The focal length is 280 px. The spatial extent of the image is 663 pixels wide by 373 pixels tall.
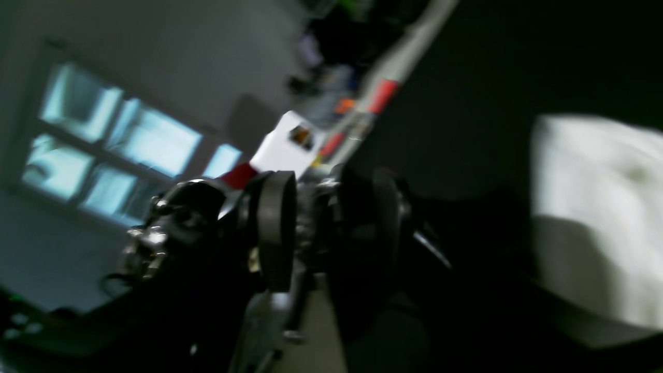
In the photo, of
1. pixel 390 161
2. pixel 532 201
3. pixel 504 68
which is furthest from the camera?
pixel 390 161

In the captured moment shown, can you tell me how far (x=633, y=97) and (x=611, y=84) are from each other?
0.025 metres

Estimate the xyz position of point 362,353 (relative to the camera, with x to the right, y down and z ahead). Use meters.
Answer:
(0.036, 0.199, 0.339)

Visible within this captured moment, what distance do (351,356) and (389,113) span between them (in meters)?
0.449

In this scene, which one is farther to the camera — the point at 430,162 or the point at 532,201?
the point at 430,162

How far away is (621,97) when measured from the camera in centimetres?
22.3

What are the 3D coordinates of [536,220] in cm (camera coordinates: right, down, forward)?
(17.0, 2.8, 23.5)

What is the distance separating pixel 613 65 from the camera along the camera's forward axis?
9.48 inches

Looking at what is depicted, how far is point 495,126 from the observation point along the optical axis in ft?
1.068

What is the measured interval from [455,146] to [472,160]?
44 millimetres

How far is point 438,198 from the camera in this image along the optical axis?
0.354m

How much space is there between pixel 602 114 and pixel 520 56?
148 millimetres

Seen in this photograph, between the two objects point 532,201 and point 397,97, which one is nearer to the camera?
point 532,201

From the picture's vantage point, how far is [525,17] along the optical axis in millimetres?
367

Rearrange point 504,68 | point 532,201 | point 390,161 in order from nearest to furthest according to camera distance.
point 532,201 < point 504,68 < point 390,161

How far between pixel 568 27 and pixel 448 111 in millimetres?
156

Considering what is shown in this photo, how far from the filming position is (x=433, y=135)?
1.398ft

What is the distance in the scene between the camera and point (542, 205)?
0.769 feet

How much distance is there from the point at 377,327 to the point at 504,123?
278mm

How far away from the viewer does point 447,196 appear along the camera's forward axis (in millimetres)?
342

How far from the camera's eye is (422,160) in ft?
1.378

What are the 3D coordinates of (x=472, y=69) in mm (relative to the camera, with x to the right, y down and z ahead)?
(206, -173, 416)
